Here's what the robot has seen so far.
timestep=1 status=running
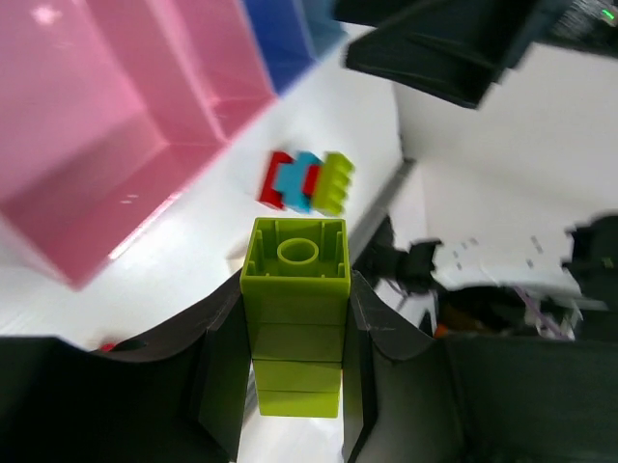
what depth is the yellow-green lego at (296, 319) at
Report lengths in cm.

11.8

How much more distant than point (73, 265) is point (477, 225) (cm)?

66.0

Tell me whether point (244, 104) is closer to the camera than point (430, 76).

No.

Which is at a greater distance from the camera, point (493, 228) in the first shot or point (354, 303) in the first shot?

point (493, 228) in the first shot

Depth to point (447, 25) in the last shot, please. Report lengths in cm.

19.1

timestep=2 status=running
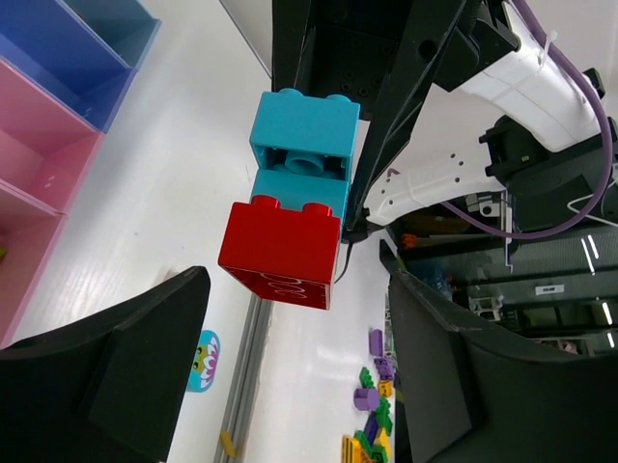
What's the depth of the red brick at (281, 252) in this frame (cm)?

10.4

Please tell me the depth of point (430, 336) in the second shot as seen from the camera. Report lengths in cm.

9.5

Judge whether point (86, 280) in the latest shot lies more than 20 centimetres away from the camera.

Yes.

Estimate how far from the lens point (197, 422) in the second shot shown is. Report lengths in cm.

41.0

